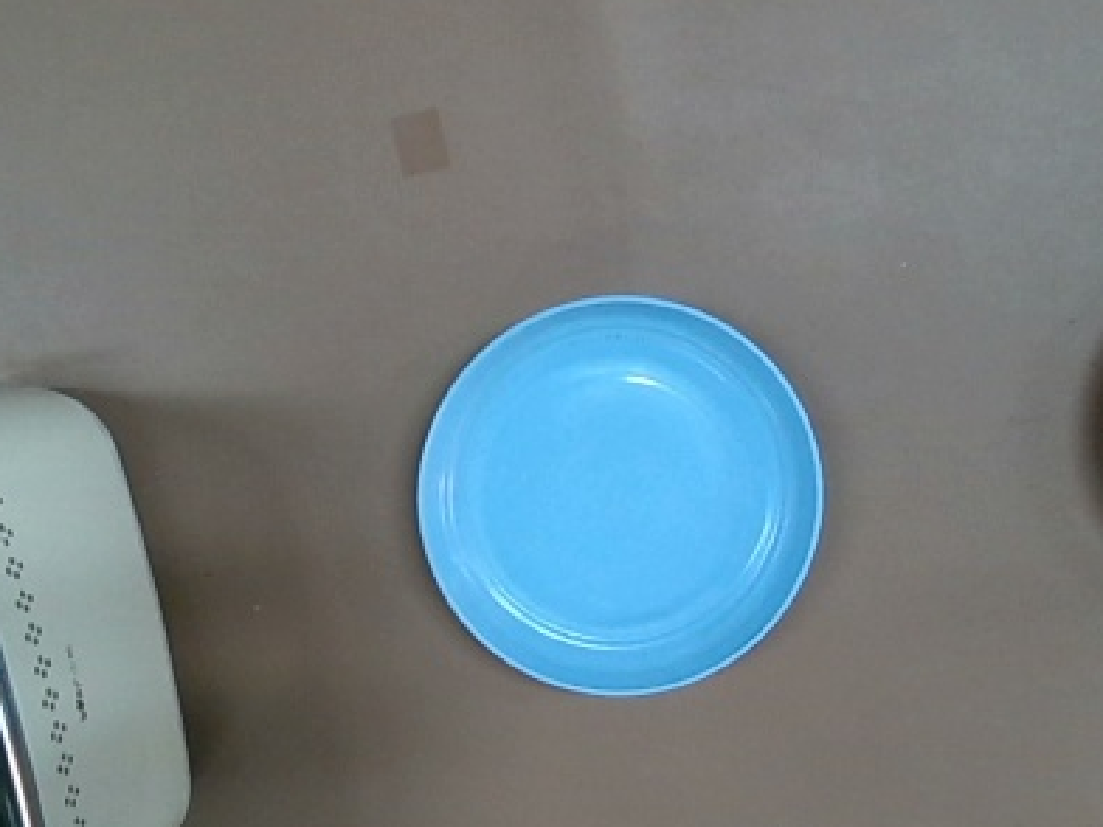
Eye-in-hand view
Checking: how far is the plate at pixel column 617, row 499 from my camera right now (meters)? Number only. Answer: 0.552
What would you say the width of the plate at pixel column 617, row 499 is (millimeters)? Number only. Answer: 199
